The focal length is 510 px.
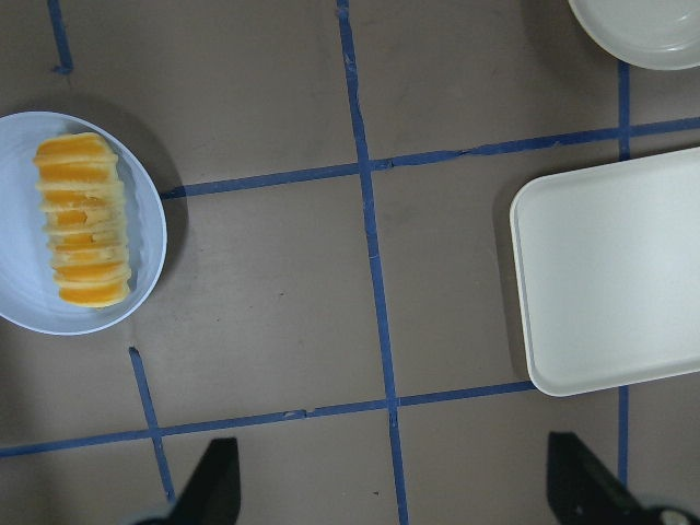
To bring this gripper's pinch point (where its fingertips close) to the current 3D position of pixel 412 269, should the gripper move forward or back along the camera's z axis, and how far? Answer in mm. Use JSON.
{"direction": "forward", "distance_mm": 319}

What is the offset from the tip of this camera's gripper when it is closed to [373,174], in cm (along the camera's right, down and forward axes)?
(0.8, -13.9, 29.7)

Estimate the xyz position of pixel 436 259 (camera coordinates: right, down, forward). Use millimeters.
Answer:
(81, -4, 478)

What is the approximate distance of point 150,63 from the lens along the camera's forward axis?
16.95 inches

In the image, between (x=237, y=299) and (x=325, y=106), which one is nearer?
(x=325, y=106)

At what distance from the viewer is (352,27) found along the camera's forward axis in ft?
1.399

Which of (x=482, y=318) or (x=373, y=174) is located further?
(x=482, y=318)

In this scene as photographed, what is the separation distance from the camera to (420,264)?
47.9 centimetres

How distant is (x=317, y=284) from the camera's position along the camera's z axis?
1.578 feet

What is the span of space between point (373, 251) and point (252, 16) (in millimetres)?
226

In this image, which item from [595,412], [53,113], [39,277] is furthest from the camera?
[595,412]

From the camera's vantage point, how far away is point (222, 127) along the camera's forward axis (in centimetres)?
44.4

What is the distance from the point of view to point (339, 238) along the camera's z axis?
1.544 ft

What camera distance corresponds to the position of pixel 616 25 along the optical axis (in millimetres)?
423

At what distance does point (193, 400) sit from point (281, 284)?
0.150m

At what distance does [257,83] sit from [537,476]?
1.581ft

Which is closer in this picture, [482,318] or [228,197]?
[228,197]

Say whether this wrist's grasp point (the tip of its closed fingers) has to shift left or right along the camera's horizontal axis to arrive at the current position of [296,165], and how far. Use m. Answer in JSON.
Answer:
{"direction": "left", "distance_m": 0.061}

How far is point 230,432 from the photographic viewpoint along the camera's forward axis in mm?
516

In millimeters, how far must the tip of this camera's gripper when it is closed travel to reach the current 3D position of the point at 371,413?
367

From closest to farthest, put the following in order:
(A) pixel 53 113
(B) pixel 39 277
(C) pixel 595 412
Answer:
(A) pixel 53 113 → (B) pixel 39 277 → (C) pixel 595 412

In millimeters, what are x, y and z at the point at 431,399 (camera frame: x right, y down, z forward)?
(81, 137, 513)

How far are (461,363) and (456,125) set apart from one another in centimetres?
22.9

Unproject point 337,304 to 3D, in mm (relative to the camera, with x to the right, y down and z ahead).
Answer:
(-13, 38, 486)

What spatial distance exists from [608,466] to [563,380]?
12.0cm

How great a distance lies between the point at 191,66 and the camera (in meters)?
0.431

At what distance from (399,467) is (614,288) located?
28.0 cm
